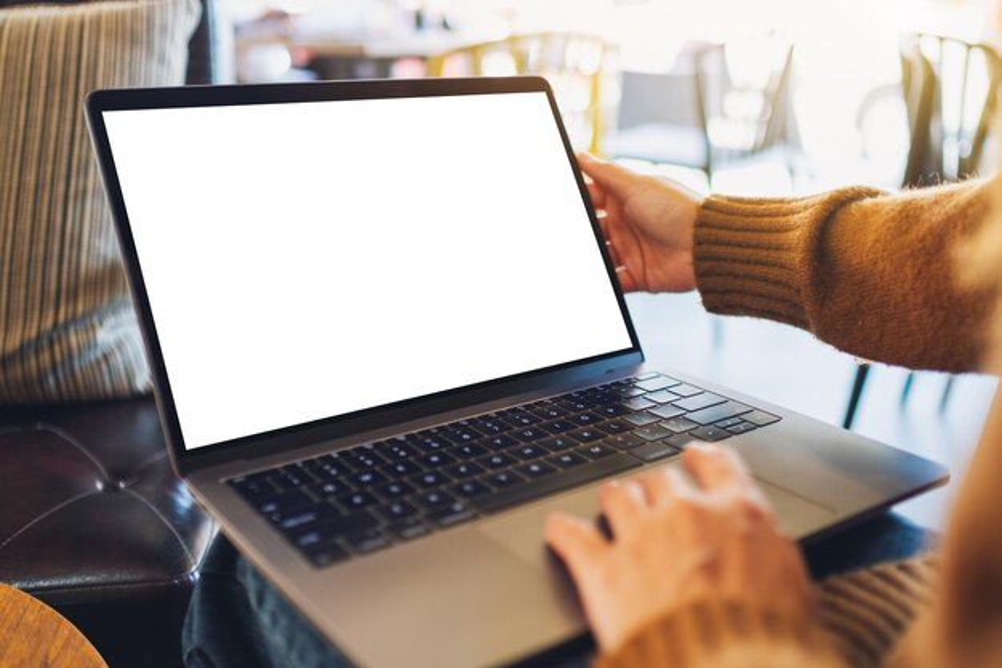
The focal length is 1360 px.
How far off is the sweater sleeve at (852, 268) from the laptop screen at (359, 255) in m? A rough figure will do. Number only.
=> 0.29
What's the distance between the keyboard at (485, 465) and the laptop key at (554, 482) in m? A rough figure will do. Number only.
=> 0.04
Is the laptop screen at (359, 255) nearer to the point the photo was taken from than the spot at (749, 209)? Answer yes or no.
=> Yes.
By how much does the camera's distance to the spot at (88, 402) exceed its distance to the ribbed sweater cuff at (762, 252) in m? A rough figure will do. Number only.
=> 0.17
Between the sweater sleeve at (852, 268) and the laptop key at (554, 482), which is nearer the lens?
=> laptop key
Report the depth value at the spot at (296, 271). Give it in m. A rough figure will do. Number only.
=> 0.73
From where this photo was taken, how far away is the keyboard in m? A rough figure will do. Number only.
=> 0.68
